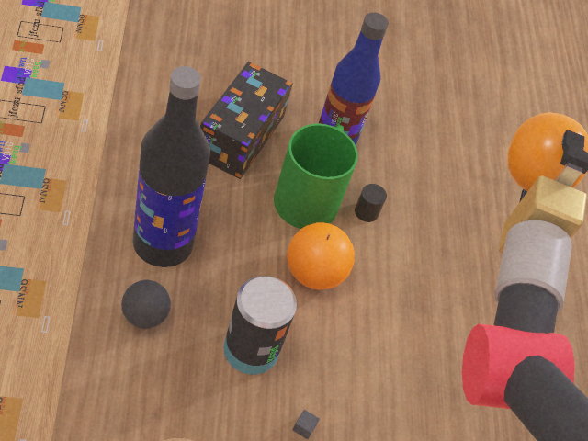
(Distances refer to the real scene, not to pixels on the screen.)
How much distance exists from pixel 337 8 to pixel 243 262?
0.506 metres

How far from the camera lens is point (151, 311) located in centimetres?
109.3

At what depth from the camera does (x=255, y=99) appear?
1.274 meters

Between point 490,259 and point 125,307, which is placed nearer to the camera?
point 125,307

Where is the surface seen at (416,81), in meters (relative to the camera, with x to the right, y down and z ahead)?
(0.185, -0.210, 1.452)

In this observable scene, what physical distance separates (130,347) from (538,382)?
537 millimetres

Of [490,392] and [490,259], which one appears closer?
[490,392]

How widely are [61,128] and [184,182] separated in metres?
1.415

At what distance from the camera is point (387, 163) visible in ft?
4.422

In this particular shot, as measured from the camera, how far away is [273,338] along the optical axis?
105.2cm

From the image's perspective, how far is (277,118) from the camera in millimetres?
1326

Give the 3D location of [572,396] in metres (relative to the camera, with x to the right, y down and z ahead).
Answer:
(0.207, 0.130, 0.713)

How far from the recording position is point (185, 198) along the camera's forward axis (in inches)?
42.32

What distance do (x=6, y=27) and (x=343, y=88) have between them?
1571mm

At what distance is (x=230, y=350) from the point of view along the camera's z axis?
1.104 m

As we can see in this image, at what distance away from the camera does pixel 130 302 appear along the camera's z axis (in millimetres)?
1095

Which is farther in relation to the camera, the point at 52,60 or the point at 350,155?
the point at 52,60
